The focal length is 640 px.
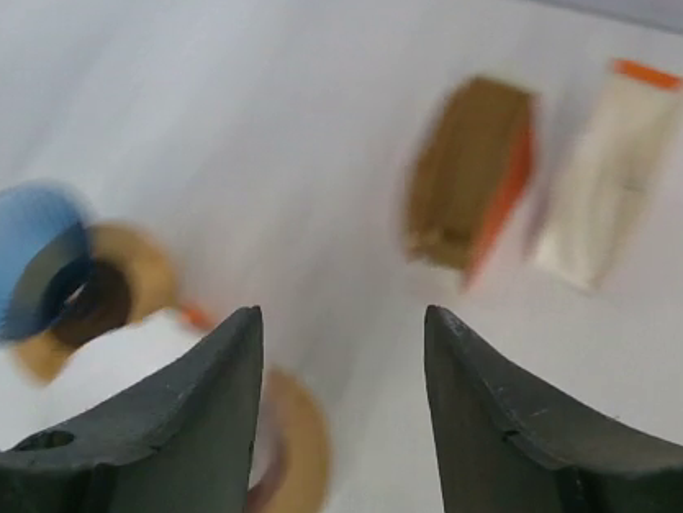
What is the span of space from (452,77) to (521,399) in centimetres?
57.1

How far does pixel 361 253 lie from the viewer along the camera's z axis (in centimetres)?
56.7

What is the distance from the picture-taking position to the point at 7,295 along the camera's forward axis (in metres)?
0.403

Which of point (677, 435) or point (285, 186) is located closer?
point (677, 435)

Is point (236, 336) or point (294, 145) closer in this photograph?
point (236, 336)

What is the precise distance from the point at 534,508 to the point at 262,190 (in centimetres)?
55.8

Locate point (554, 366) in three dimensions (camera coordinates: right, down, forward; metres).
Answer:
(0.169, 0.087, 0.507)

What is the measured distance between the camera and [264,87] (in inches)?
25.50

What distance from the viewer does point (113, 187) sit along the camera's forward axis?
630mm

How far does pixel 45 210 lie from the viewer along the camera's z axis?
38.1 cm

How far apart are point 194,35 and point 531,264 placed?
0.429 meters

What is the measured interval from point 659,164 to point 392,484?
30.7 cm

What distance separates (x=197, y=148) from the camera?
63.3 cm

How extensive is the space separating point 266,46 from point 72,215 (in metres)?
0.360

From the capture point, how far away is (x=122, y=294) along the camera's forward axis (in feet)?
1.395

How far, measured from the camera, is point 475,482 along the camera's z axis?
8.9cm

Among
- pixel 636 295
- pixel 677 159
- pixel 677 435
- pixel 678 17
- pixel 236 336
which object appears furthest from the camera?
pixel 678 17

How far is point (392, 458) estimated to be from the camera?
50.1 cm

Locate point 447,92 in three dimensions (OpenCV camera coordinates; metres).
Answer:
(0.103, -0.158, 0.615)

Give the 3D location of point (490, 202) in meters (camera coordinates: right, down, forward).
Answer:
(0.110, -0.040, 0.473)

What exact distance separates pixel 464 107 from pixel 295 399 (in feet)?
0.800

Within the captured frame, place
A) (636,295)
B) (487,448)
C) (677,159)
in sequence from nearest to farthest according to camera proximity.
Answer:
(487,448)
(636,295)
(677,159)

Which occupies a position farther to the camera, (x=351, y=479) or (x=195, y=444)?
(x=351, y=479)
